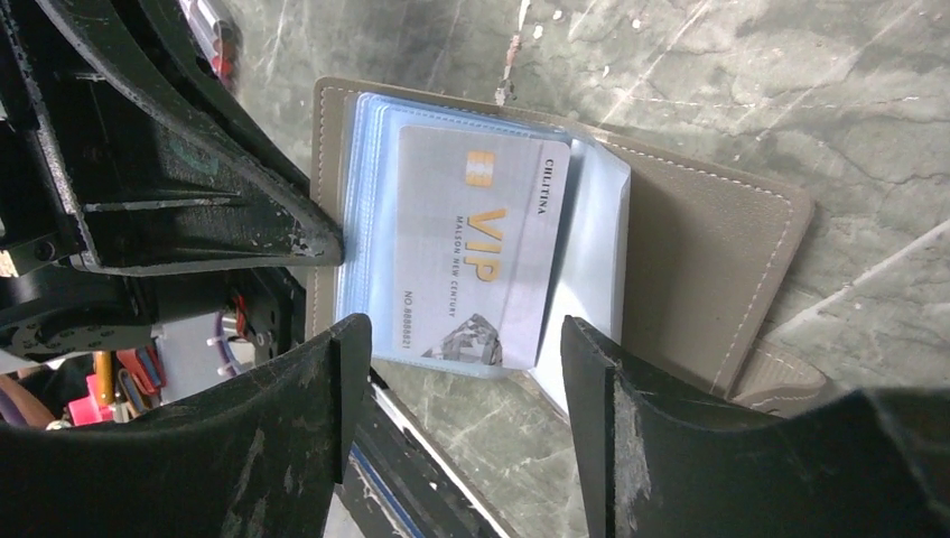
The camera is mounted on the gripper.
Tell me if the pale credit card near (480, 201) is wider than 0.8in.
Yes
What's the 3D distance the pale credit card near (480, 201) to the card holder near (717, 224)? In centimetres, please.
Somewhere around 6.9cm.
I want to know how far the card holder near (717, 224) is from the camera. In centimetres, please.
I'd estimate 13.4cm.
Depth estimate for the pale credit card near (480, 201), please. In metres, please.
0.153m.
